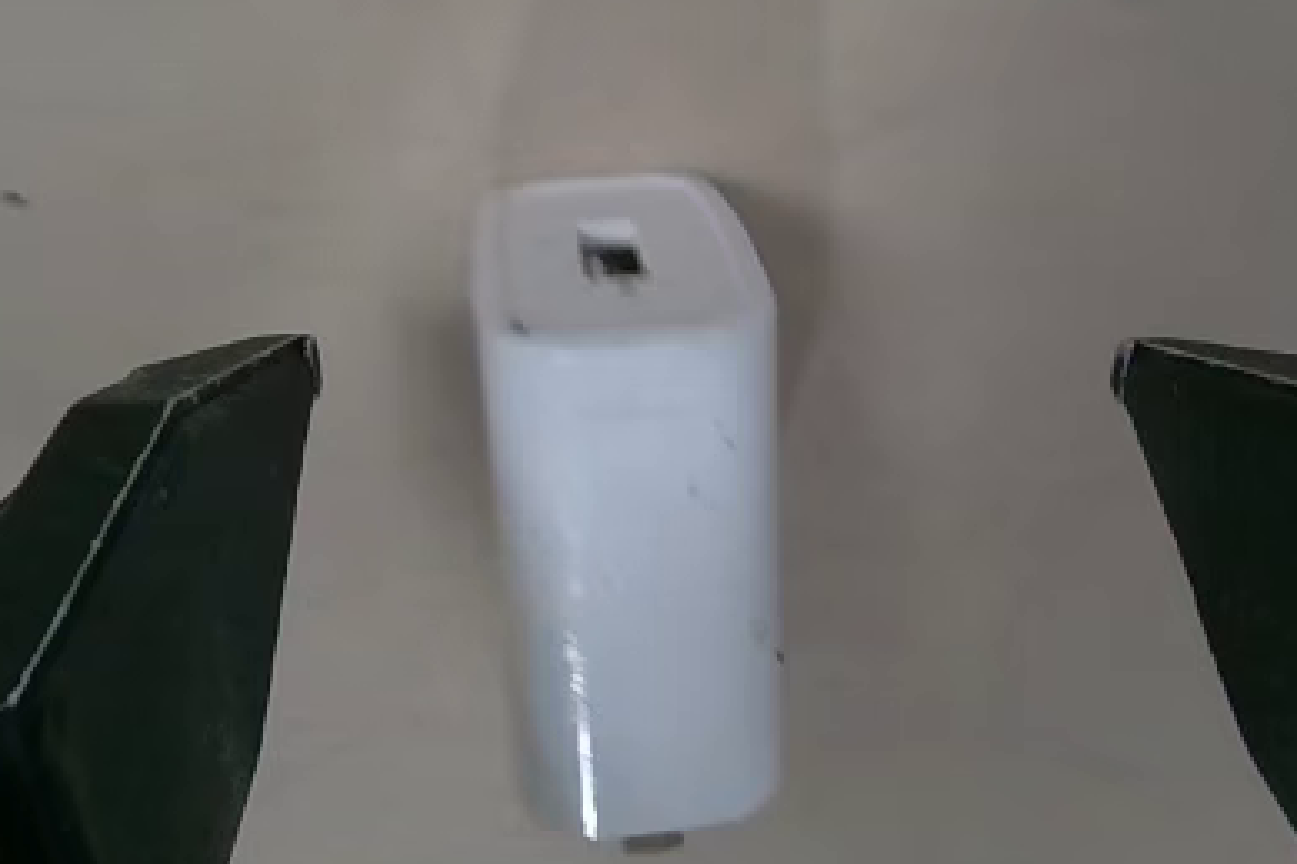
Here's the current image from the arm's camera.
How wide is the white charger at pixel 625,492 from the gripper's point of view?
24 millimetres
how long the white charger at pixel 625,492 in real life
A) 61 millimetres
B) 94 millimetres
A
What's the camera depth reading for the white charger at pixel 625,492?
A) 71 millimetres
B) 108 millimetres
B
